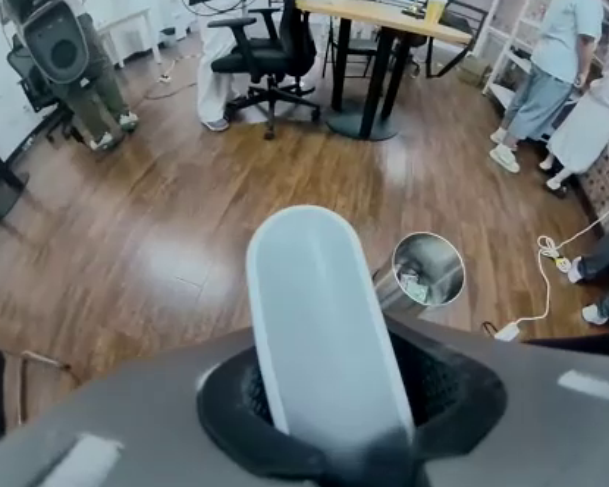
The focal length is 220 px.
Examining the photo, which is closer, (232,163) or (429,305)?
(429,305)

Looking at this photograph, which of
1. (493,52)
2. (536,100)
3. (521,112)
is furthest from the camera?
(493,52)

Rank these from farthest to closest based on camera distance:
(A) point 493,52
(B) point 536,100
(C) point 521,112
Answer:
(A) point 493,52, (C) point 521,112, (B) point 536,100

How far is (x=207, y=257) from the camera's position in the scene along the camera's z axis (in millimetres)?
937

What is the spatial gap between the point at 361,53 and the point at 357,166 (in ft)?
2.91

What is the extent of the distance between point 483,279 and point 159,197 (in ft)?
5.46

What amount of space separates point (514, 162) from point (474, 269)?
1025 mm

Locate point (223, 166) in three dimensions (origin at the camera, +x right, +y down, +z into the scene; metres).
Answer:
(-0.459, -0.415, 1.175)

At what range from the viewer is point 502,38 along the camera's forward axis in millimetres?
1231

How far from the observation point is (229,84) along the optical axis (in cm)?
126.9

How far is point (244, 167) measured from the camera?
1.16 m

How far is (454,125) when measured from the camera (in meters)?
1.37

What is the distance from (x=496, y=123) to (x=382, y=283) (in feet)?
6.92

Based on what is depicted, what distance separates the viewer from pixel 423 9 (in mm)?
717

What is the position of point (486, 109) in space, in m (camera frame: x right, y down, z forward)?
(1.867, -1.367, 1.552)

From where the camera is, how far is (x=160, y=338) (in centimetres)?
79.0

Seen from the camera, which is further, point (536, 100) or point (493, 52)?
point (493, 52)

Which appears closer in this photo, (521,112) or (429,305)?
(429,305)

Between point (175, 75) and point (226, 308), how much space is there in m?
2.49

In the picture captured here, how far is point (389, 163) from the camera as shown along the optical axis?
1.17 metres

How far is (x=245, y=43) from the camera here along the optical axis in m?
0.82

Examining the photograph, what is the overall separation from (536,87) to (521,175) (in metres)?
0.67

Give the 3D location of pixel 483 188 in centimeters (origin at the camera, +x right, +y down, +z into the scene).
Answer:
(110.1, -31.4, 106.7)
